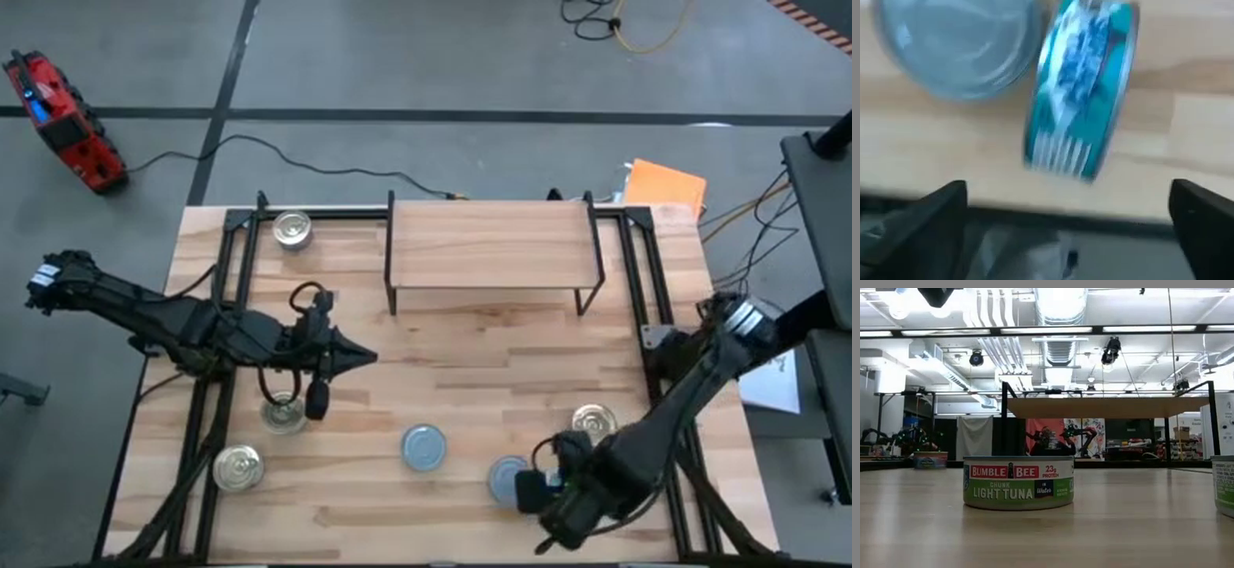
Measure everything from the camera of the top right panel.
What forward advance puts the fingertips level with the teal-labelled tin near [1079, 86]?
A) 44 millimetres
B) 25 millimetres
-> B)
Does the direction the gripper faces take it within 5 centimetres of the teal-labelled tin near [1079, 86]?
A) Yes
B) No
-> A)
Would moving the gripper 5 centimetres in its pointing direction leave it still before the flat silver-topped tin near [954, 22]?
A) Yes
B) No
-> A)
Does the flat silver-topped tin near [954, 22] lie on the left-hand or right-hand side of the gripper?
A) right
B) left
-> B)
